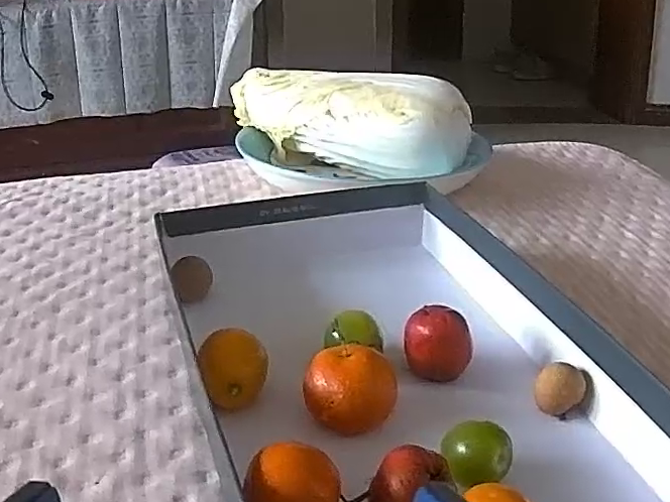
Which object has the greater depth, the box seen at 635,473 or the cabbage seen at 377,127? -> Farther: the cabbage
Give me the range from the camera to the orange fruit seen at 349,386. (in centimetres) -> Roughly 30.1 centimetres.
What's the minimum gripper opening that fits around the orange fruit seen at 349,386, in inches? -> Approximately 1.5 inches.
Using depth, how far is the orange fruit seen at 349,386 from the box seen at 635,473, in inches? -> I get 5.0 inches.
